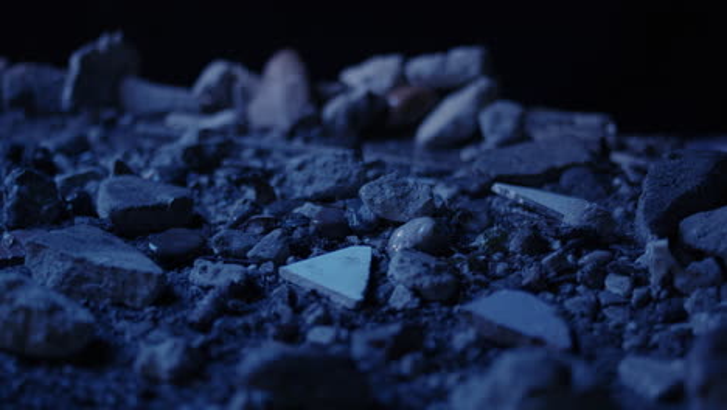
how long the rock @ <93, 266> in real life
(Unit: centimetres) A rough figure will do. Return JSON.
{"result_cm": 6}
